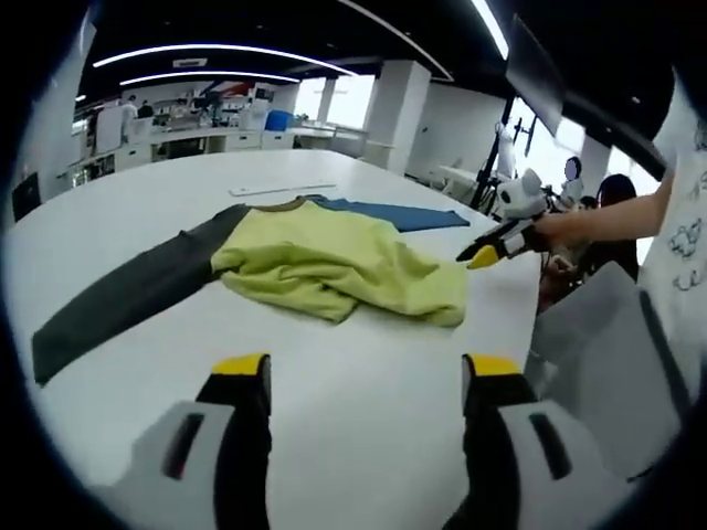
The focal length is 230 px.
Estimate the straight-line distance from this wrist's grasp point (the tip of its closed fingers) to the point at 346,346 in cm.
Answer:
8.7

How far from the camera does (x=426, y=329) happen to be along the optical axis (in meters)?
0.244

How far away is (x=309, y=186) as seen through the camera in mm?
575

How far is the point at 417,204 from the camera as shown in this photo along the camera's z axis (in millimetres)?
647

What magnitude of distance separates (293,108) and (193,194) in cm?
728.0

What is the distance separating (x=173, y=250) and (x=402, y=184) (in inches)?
30.39

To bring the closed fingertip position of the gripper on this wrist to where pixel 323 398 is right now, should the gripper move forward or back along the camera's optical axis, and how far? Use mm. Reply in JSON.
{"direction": "forward", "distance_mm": 31}

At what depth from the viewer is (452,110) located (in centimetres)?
430.0

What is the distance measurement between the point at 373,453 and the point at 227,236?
32.0 centimetres

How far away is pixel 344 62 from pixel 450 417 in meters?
6.512

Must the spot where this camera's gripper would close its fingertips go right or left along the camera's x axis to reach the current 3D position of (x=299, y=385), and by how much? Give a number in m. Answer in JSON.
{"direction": "left", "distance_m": 0.048}

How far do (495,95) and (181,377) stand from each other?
5906 mm

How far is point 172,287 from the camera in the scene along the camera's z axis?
0.188 m

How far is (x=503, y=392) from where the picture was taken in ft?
0.225

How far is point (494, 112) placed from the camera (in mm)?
3745

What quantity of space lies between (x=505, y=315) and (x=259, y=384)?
1.101 ft

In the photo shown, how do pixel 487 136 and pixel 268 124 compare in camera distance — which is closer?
pixel 268 124

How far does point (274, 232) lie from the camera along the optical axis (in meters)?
0.331

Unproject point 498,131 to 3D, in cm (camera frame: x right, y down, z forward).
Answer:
(55.4, -52.4, 73.6)

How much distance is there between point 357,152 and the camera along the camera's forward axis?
2687mm

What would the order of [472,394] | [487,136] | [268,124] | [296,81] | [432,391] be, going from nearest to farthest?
1. [472,394]
2. [432,391]
3. [268,124]
4. [487,136]
5. [296,81]

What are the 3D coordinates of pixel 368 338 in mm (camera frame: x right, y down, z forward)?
(4, 77, 218)

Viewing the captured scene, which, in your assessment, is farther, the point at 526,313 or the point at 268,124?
the point at 268,124

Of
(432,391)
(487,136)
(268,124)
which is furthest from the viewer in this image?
(487,136)

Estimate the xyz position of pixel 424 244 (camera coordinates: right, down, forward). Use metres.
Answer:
(0.115, -0.028, 0.431)

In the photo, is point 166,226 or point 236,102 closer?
point 166,226

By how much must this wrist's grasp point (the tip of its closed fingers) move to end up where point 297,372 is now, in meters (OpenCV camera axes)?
(-0.052, 0.042, 0.045)
